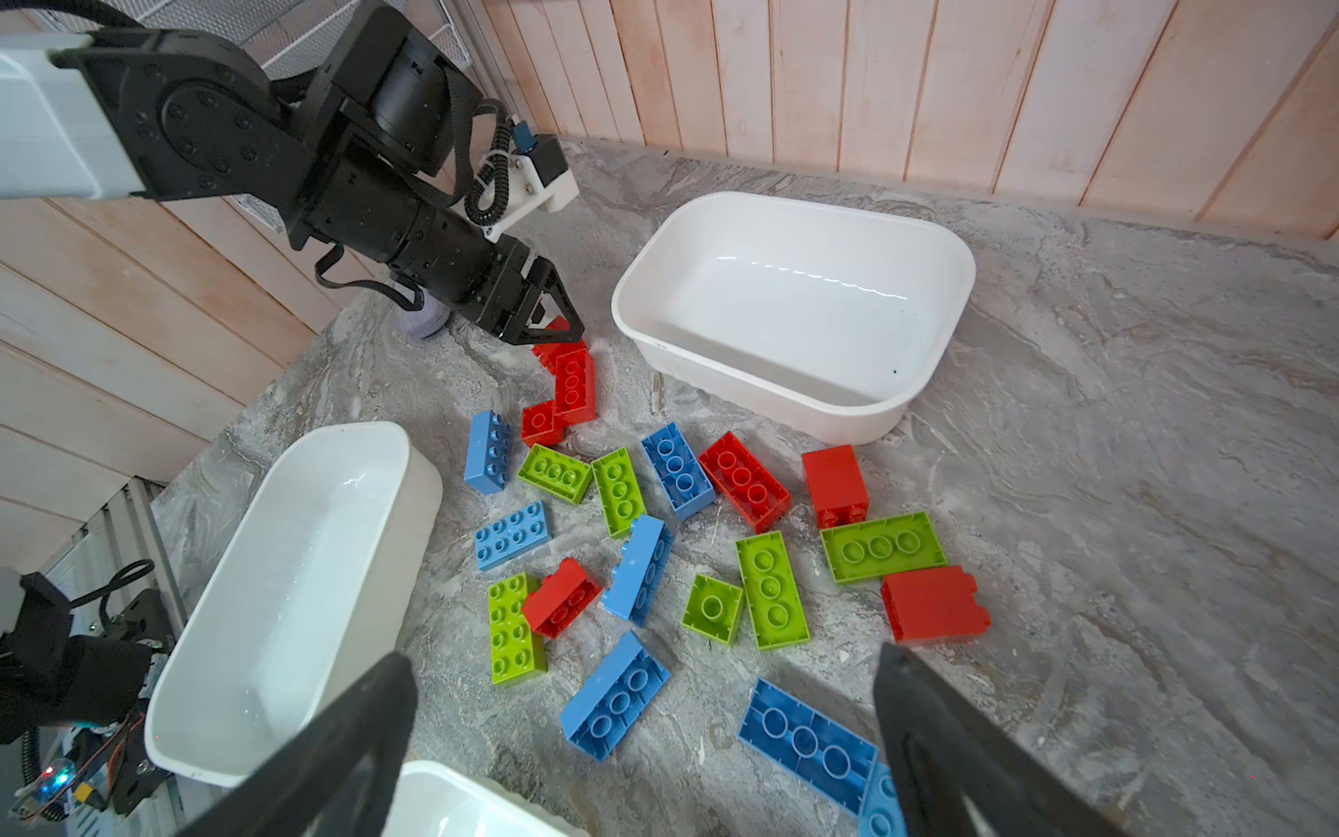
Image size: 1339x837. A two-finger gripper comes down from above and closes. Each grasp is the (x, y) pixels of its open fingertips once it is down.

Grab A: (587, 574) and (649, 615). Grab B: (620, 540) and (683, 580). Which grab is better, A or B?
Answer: B

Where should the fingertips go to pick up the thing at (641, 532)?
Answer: [[613, 628], [674, 522]]

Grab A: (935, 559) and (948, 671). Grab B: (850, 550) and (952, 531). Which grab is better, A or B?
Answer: A

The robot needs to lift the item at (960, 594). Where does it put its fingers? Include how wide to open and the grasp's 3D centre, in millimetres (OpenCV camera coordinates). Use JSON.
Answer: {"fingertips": [[865, 623], [996, 598]], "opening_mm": 70, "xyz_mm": [167, 108, 267]}

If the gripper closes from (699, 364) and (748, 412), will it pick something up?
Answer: No

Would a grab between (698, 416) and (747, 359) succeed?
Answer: Yes

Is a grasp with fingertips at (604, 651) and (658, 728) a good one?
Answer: Yes

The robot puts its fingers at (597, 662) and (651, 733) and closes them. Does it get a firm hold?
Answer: Yes

